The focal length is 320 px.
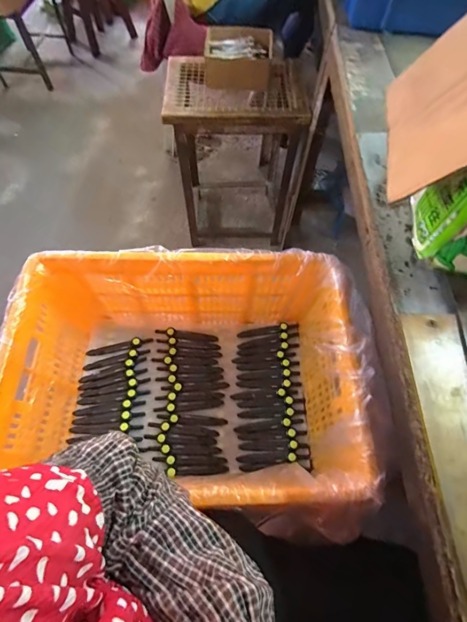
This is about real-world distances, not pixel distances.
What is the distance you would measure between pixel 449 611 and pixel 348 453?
0.193 meters

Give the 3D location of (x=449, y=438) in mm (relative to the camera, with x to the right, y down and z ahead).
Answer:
(182, 108, 272)

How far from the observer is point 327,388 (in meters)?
0.518

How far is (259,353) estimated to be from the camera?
0.679 meters

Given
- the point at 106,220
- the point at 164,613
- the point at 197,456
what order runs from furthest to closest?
the point at 106,220, the point at 197,456, the point at 164,613

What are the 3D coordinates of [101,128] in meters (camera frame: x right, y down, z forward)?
(-0.565, -0.785, 1.387)

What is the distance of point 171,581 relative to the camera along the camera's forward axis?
0.233m

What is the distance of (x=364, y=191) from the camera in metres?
0.413

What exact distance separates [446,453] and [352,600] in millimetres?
332

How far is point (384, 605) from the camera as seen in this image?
1.382ft

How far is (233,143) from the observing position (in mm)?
1426

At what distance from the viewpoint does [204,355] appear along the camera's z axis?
2.208ft

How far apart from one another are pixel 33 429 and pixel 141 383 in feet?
0.652

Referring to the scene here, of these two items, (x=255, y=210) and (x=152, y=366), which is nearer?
(x=152, y=366)

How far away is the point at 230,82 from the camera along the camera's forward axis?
2.577 feet

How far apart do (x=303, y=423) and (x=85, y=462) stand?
444 mm

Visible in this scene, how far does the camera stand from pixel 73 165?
128.9 cm

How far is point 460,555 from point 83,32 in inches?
99.29

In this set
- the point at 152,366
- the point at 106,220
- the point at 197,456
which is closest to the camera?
the point at 197,456

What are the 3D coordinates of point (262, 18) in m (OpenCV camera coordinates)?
(0.096, -0.962, 1.063)

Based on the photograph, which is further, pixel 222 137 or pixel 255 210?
pixel 222 137

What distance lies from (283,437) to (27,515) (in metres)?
0.490
